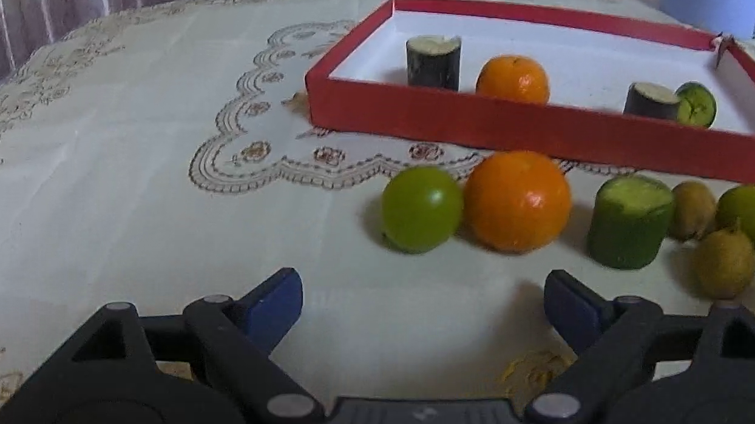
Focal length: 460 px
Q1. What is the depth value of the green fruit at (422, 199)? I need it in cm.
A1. ~17 cm

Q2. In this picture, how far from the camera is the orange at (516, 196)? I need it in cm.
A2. ~17 cm

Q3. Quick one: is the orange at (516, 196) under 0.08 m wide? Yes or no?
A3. yes

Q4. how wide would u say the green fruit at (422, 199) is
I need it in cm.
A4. ~3 cm

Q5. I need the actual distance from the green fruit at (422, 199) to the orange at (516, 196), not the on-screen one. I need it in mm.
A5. ~35 mm

